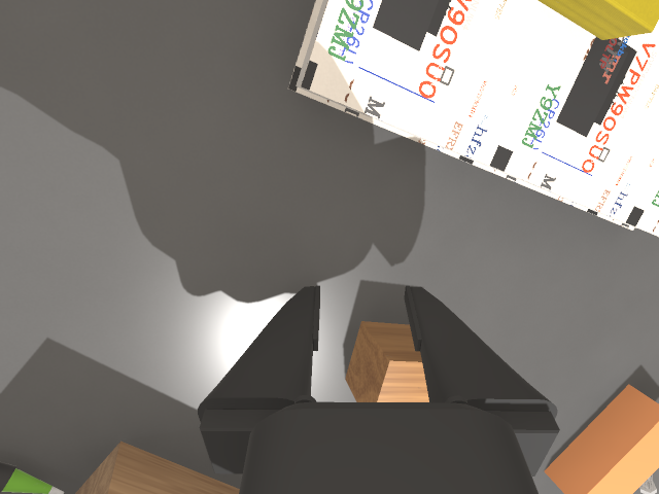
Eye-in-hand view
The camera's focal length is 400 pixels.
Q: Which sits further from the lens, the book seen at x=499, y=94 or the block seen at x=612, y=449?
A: The block.
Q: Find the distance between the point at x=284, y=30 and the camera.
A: About 12.4 centimetres.
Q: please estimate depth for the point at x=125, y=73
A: About 11.6 centimetres.
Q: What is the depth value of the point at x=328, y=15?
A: About 10.8 centimetres.
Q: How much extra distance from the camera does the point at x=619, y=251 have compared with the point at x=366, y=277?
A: About 3.6 centimetres.
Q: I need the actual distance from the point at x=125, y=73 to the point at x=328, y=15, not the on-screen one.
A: About 6.1 centimetres.
